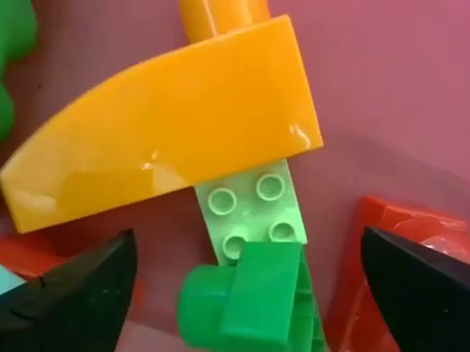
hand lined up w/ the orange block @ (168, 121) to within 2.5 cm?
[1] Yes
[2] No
2
